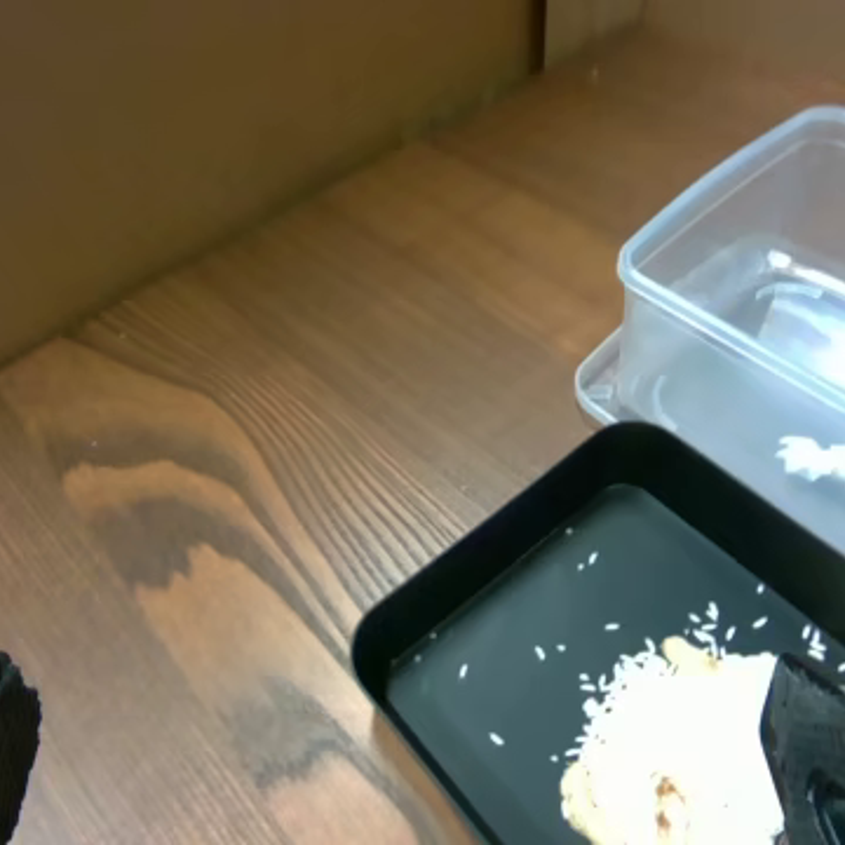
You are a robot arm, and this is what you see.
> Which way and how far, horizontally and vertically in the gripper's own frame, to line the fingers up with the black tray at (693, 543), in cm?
14.3 to the right, then 14.2 down
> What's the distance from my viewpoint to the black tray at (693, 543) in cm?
36.9
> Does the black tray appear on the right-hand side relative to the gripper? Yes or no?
yes
